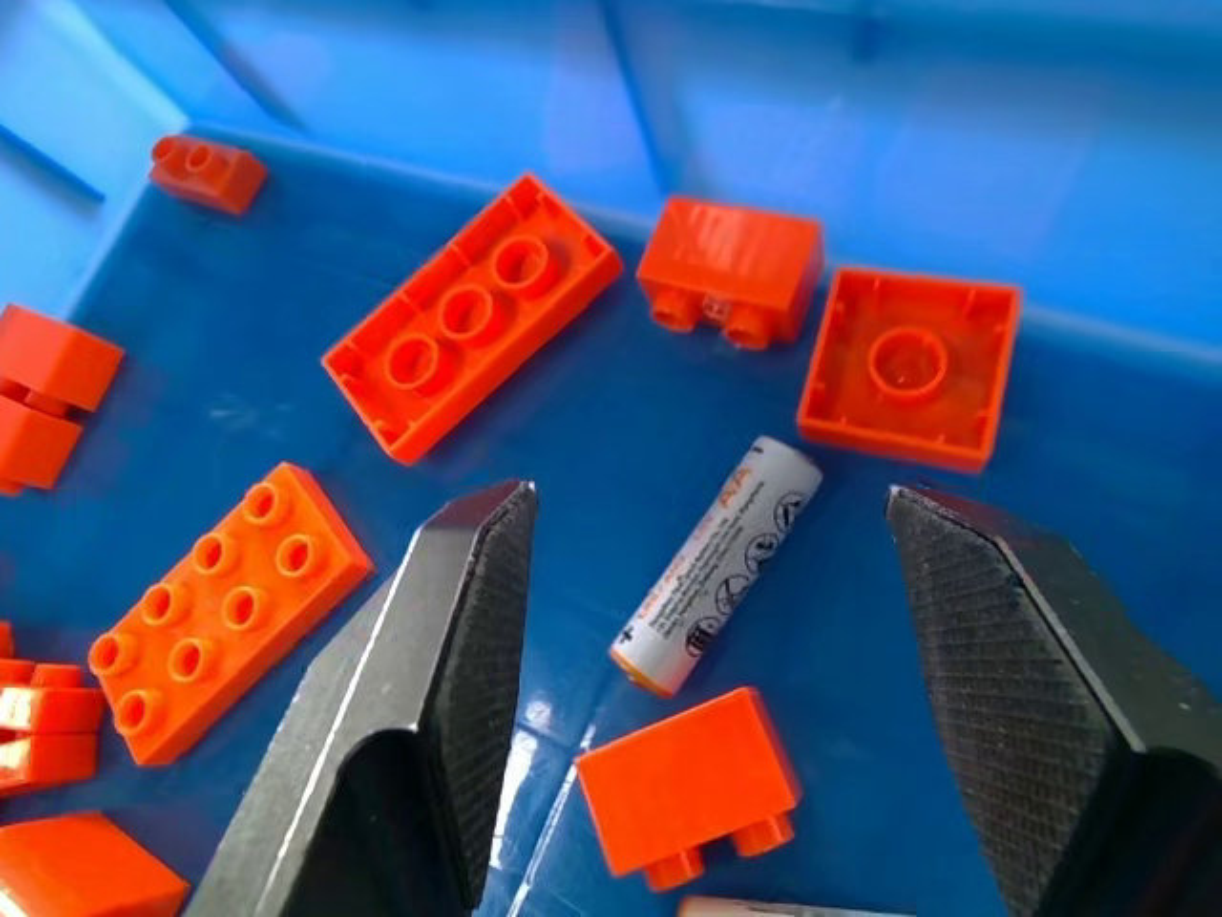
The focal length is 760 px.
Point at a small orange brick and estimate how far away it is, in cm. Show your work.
Location: (690, 784)
Edge pixels: (596, 825), (777, 747)
Apparent size = √((777 − 596)² + (825 − 747)²) = 197 px
True size ≈ 3.2 cm
Depth = focal length × true size / apparent size = 760 × 3.2 / 197 = 12.3 cm
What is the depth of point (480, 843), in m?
0.071
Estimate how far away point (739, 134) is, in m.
0.136
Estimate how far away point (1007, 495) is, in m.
0.130
